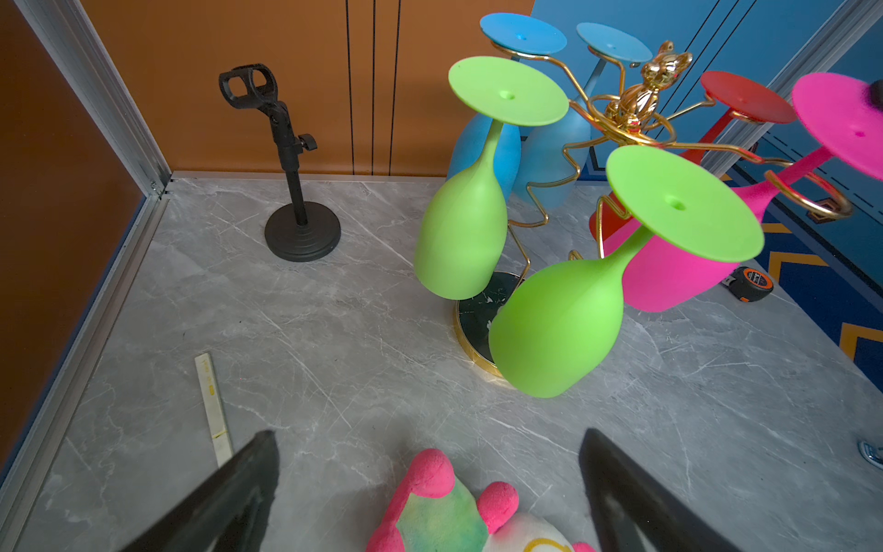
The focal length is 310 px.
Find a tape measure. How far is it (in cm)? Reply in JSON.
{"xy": [749, 284], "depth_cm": 54.7}
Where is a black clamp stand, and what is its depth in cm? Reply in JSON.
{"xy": [301, 232], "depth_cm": 47.0}
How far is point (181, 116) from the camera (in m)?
0.499
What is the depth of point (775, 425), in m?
0.432
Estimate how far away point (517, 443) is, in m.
0.367
